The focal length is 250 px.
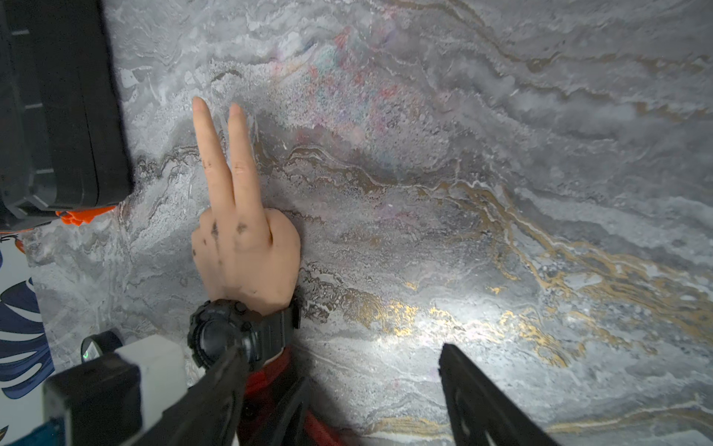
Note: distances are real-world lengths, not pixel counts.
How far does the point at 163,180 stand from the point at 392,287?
28.0 cm

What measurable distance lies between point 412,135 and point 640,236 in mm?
135

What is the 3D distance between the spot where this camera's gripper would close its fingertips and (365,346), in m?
0.117

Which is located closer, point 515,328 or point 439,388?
point 515,328

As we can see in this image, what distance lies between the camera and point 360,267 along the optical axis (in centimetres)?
19.9

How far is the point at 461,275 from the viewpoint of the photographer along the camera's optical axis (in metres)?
0.170

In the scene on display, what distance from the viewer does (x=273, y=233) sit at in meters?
0.197

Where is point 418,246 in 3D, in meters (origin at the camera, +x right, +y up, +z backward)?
(0.053, -0.019, -0.180)

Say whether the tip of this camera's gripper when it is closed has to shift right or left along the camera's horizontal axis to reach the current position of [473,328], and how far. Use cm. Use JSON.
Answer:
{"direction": "right", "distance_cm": 8.7}

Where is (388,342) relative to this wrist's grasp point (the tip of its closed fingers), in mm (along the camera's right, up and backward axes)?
(33, -40, -99)

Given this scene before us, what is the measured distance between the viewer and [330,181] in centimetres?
20.4

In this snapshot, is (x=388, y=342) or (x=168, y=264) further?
(x=168, y=264)

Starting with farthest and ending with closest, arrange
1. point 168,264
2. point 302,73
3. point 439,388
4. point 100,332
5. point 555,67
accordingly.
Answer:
point 100,332 > point 168,264 > point 302,73 > point 439,388 > point 555,67

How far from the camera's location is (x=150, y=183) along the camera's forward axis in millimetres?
298

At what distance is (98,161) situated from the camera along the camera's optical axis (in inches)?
10.89

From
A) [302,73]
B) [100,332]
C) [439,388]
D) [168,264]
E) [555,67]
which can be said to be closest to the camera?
[555,67]

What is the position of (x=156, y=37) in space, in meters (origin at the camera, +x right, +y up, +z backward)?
(-0.208, 0.185, -0.274)

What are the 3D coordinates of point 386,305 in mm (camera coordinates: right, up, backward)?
(32, -63, -193)

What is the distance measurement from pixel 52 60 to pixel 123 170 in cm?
11.1

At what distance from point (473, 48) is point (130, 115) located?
1.225ft

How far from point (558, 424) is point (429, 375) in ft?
0.252

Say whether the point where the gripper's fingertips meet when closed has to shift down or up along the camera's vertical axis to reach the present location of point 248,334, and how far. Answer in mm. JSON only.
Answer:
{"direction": "down", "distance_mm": 23}

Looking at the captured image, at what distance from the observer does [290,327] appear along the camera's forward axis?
0.207 meters

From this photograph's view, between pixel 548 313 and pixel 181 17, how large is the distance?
1.309ft

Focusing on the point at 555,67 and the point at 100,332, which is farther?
the point at 100,332

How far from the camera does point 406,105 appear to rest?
0.177 m

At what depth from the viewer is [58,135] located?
25.2 centimetres
